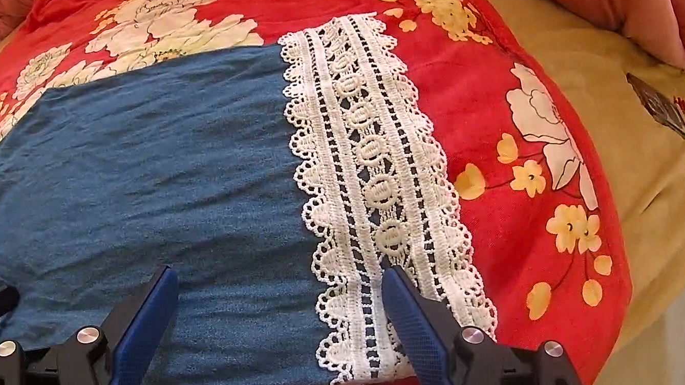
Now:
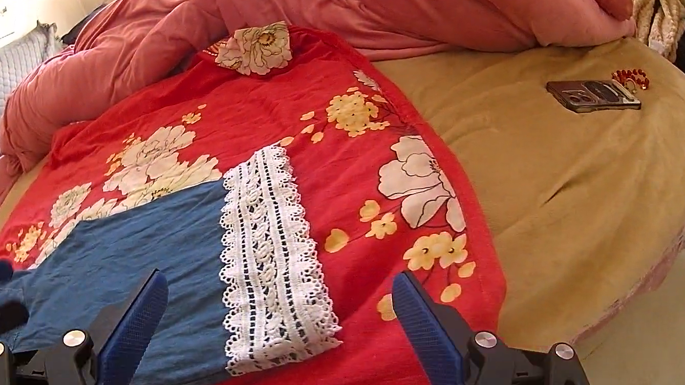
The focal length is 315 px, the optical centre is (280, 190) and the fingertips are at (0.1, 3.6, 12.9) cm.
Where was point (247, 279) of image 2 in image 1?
[353, 235]
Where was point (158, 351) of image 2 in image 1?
[182, 341]
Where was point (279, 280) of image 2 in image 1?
[419, 257]
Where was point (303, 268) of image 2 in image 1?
[454, 241]
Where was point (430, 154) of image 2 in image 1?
[549, 98]
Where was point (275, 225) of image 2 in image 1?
[399, 146]
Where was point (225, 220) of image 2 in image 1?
[293, 111]
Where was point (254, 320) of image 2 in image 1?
[370, 313]
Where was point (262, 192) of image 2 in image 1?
[365, 81]
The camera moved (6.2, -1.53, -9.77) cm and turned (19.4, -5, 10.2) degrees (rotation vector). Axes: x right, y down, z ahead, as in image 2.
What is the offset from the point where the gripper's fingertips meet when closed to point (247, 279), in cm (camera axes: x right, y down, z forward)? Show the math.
In image 1: (353, 235)
Lens distortion: small
With the camera's turn undone = (353, 235) rotated by (-19.4, 5, -10.2) degrees = (411, 337)
Shift in x = 411 - 247 = 164 px
Pixels from centre = 411 - 280 = 131 px
Depth = (focal length * move right - pixels from centre * move ahead) / shift = (315 * 6.2 - 131 * (-9.77)) / 164 = (1953 - (-1279.87)) / 164 = 3232.87 / 164 = 19.7 cm
Right of the camera ≈ -2.1 cm
Down from the camera ≈ 5.8 cm
From the fingertips = (right, down, depth) - fingertips = (-2.1, 5.8, 19.7) - (0.1, 3.6, 12.9) = (-2.2, 2.2, 6.8) cm
Between the fingers? no
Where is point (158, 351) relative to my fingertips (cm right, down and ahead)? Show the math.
In image 1: (182, 341)
Lens distortion: too large to triangulate
Depth ≈ 18.2 cm
Right of the camera ≈ -8.2 cm
Down from the camera ≈ 11.0 cm
From the fingertips = (right, down, depth) - fingertips = (-8.2, 11.0, 18.2) - (0.1, 3.6, 12.9) = (-8.3, 7.4, 5.3) cm
Between the fingers? no
